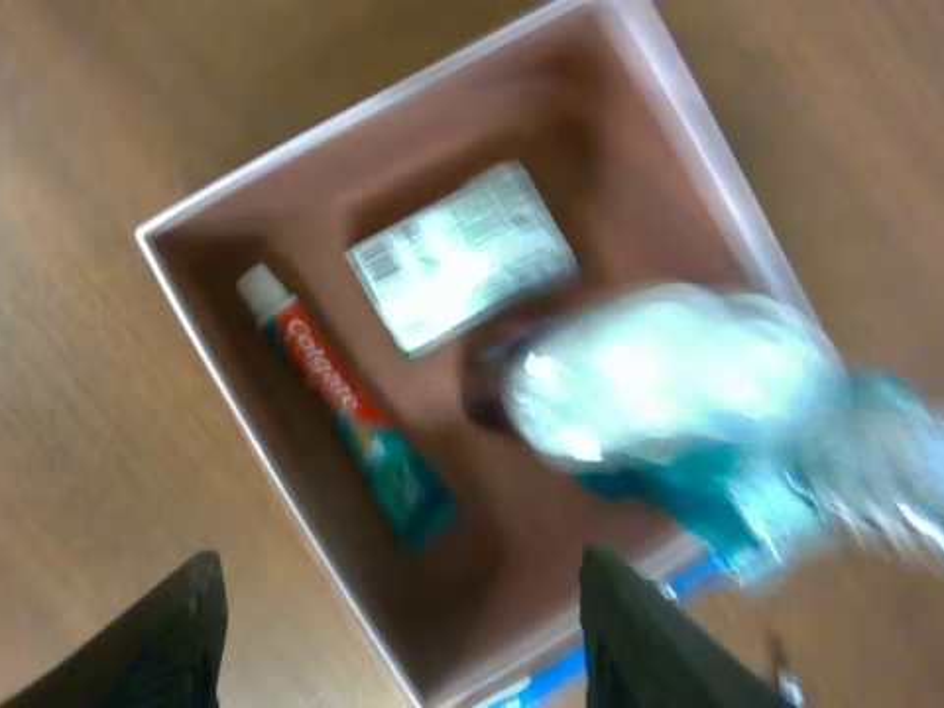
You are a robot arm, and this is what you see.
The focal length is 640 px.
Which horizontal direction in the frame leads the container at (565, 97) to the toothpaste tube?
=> left
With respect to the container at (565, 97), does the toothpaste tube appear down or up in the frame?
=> down
